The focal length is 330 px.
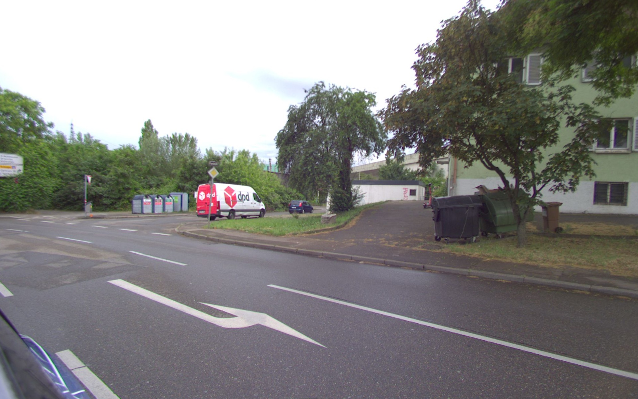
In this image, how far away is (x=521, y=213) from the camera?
9.13 meters

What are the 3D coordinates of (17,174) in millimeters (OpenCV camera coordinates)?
(-24582, -1925, 27462)

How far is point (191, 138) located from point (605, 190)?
41.6 meters

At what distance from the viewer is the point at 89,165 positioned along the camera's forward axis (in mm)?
38382

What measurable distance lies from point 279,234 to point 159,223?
42.7 feet

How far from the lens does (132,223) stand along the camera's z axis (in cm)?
2182

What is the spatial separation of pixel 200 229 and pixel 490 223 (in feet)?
42.4

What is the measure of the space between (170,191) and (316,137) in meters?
27.0

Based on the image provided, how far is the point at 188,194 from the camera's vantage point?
1436 inches

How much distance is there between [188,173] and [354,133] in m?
27.4

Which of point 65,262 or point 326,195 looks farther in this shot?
point 326,195

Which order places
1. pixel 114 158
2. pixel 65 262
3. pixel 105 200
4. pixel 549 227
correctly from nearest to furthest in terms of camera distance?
pixel 65 262, pixel 549 227, pixel 105 200, pixel 114 158

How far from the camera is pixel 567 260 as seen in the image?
25.1 ft

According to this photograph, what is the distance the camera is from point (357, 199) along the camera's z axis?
61.8ft

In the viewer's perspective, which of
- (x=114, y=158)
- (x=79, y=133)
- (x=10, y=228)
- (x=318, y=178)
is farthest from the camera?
(x=79, y=133)

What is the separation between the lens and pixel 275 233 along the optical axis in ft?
43.2

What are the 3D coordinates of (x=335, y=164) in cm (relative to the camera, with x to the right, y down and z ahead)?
(106, -165, 1665)

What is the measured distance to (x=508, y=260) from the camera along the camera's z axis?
26.6ft

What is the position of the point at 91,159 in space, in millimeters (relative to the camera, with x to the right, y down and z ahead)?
(-26710, -4597, 39856)

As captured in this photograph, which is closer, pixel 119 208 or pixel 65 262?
pixel 65 262

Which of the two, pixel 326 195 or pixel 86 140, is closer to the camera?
pixel 326 195

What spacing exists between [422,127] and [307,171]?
9.95m

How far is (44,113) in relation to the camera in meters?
30.8
